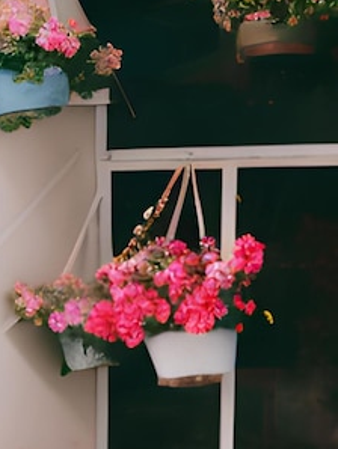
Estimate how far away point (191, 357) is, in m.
6.211
